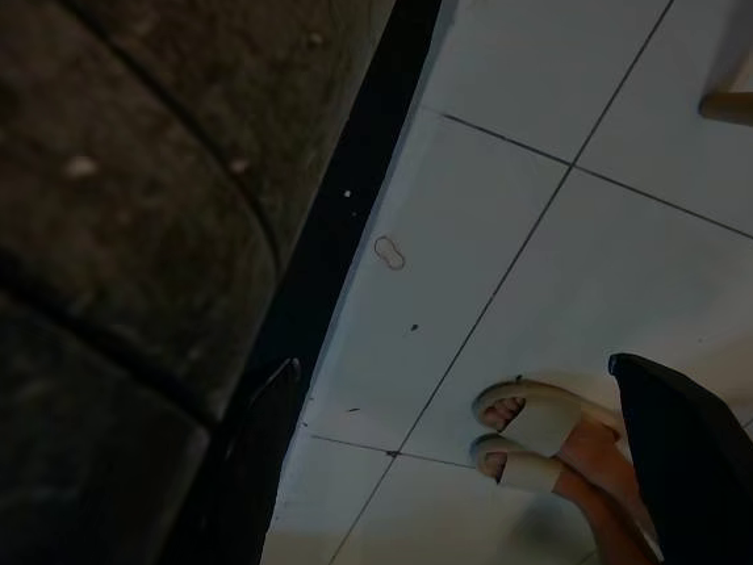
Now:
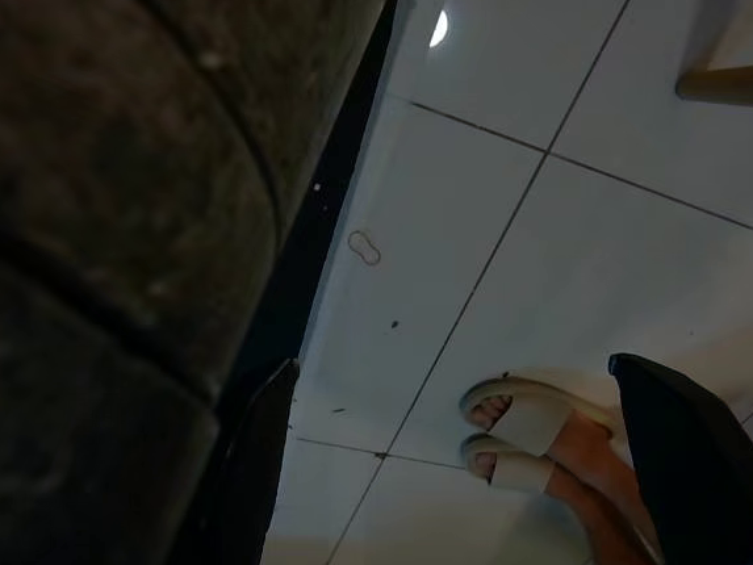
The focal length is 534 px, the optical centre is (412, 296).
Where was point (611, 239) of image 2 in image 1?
[629, 250]
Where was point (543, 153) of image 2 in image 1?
[568, 166]
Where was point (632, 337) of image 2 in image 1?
[644, 343]
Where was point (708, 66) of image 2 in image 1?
[731, 88]
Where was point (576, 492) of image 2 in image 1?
[582, 491]
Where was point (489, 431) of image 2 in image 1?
[500, 432]
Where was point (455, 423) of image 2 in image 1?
[467, 424]
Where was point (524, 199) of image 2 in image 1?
[548, 209]
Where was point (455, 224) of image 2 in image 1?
[479, 232]
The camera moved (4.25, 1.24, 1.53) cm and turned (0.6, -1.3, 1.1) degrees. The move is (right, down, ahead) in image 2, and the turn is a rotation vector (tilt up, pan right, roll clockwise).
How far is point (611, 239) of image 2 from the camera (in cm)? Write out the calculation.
In image 1: (629, 250)
Lens distortion: small
Corrected for the turn = (629, 250) rotated by (-0.6, 1.3, -1.1) degrees = (642, 251)
Shift in x = 642 − 611 = 31 px
Pixels from centre = 642 − 412 = 230 px
Depth = (focal length × move right − pixels from centre × move ahead) / shift = (534 × 4.25 − 230 × 1.53) / 31 = (2269.5 − 351.9) / 31 = 1917.6 / 31 = 61.9 cm
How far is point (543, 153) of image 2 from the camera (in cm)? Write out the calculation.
In image 1: (568, 166)
Lens distortion: small
Corrected for the turn = (568, 166) rotated by (-0.6, 1.3, -1.1) degrees = (578, 168)
Shift in x = 578 − 543 = 35 px
Pixels from centre = 578 − 412 = 166 px
Depth = (focal length × move right − pixels from centre × move ahead) / shift = (534 × 4.25 − 166 × 1.53) / 35 = (2269.5 − 253.98) / 35 = 2015.52 / 35 = 57.6 cm
